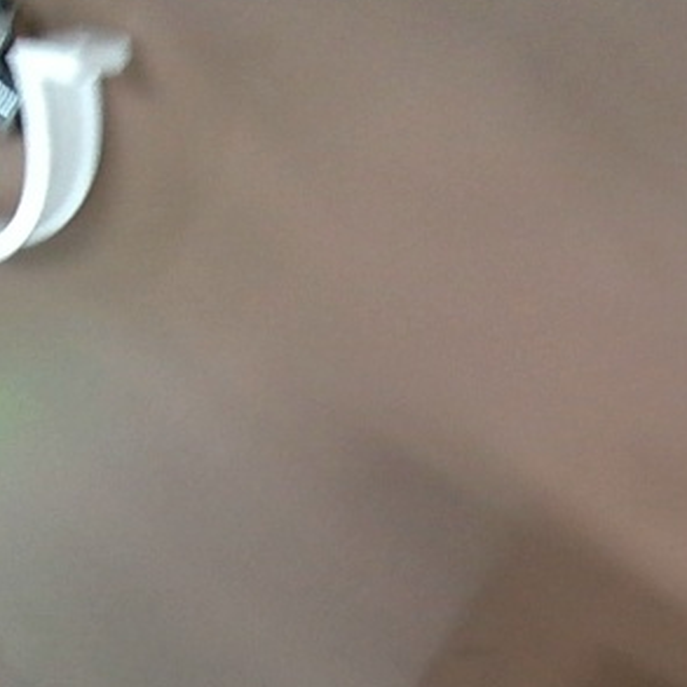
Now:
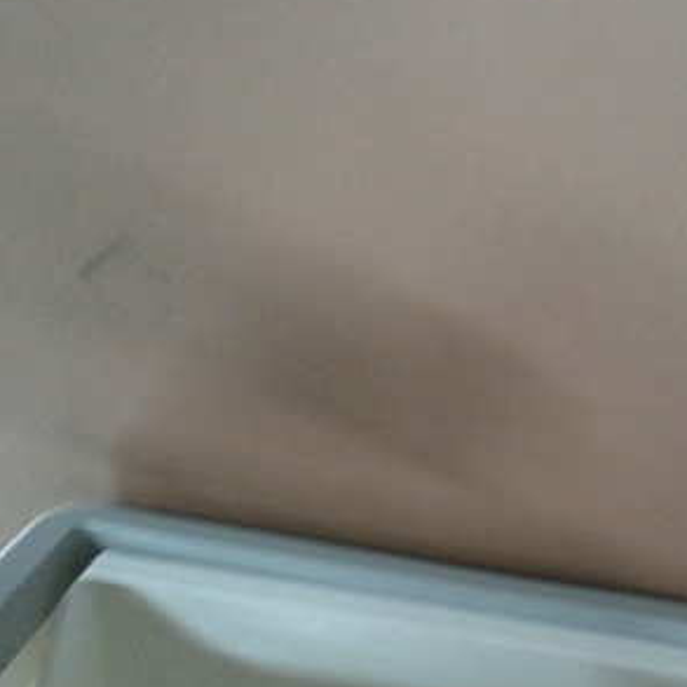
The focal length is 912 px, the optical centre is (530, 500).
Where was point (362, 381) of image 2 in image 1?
out of view
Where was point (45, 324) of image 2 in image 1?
[427, 660]
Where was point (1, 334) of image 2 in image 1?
[400, 652]
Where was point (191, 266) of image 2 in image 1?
[523, 679]
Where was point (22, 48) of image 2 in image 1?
[478, 574]
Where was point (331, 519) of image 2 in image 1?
out of view
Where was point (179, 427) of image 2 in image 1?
out of view
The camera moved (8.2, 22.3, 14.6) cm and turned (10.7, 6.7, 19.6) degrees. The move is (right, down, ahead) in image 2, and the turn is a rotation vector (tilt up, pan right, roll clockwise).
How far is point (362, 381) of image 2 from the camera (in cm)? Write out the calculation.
Same point in image 1: out of view, so can't triangulate
Estimated depth ≈ 25.8 cm
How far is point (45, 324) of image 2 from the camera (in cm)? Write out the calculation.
Same point in image 1: (427, 660)
Lens distortion: small
Corrected for the turn = (427, 660) rotated by (-10.7, -6.7, -19.6) degrees = (405, 892)
Shift in y = 892 - 324 = 568 px
Pixels from centre = 892 - 500 = 392 px
Depth = (focal length · move down - pixels from centre · move ahead) / shift = (912 · 22.3 - 392 · 14.6) / 568 = (20337.6 - 5723.2) / 568 = 14614.4 / 568 = 25.7 cm
